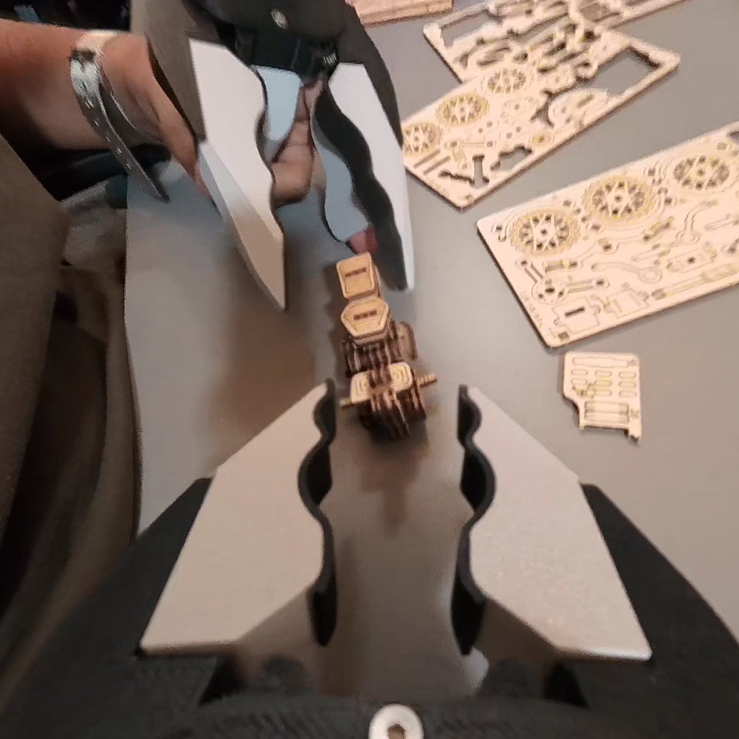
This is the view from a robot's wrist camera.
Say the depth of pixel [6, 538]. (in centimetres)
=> 16.5 cm
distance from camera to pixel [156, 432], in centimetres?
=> 22.3 cm
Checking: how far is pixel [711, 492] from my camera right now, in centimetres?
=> 14.4 cm
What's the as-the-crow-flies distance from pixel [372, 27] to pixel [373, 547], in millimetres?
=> 421 mm
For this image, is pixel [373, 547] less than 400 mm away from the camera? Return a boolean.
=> true
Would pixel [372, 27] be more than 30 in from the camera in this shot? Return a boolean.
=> false
